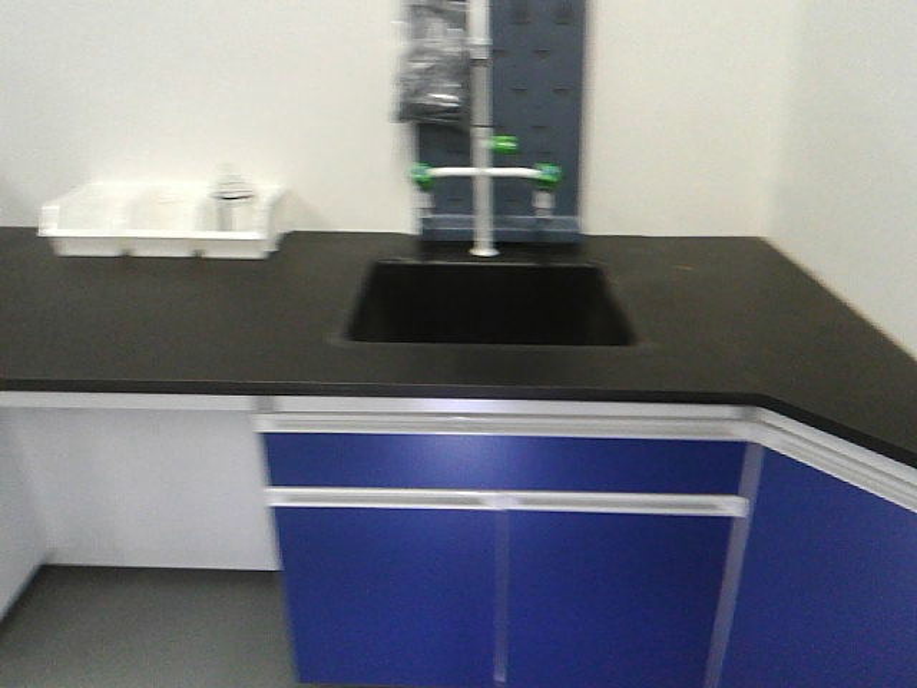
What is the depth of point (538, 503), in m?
1.202
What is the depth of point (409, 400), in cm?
110.9
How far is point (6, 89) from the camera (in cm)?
158.5
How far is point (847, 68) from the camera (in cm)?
125.0
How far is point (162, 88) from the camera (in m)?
1.616
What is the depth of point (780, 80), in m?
1.511
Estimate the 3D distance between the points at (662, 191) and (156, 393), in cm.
120.4
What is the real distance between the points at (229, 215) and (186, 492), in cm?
66.5
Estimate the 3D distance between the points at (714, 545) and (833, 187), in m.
0.695
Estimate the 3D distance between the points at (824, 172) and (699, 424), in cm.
58.6
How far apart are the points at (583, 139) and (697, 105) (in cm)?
26.4
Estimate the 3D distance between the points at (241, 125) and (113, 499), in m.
0.920
